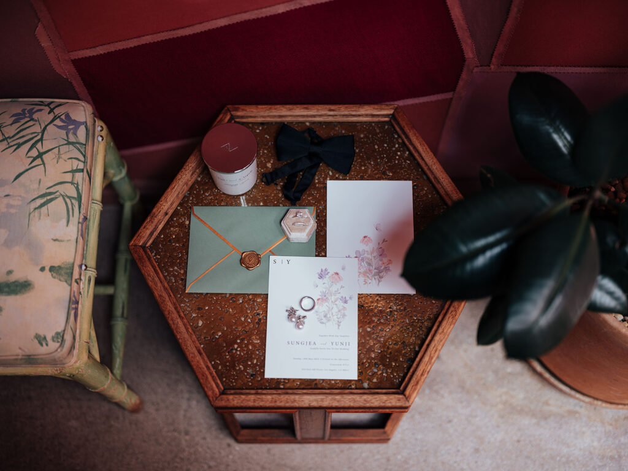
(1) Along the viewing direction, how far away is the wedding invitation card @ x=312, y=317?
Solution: 28.4 in
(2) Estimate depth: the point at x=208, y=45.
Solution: 30.5 in
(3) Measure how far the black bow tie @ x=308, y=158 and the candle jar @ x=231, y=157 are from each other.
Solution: 5.2 in
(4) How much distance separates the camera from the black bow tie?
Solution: 31.0 in
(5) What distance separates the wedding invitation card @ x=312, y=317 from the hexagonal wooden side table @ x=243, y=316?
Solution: 3.8 in
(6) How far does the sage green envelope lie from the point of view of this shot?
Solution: 29.6 in
